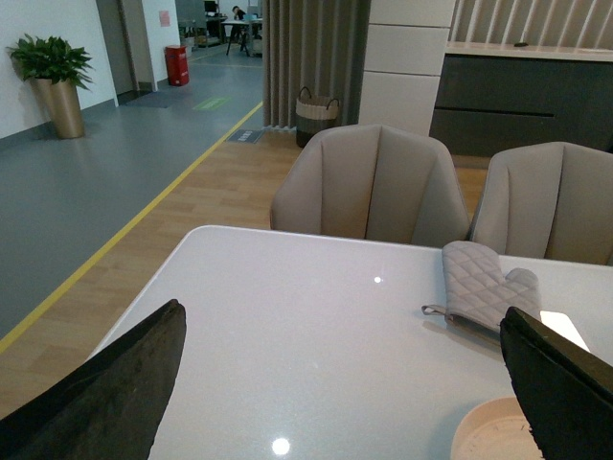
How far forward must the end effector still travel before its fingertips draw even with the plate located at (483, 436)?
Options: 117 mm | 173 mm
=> 173 mm
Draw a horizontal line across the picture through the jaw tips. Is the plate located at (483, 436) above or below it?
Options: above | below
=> below
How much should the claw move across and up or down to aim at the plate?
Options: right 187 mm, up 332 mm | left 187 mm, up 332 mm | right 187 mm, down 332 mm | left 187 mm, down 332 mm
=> right 187 mm, down 332 mm
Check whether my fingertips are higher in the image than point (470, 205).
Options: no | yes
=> no
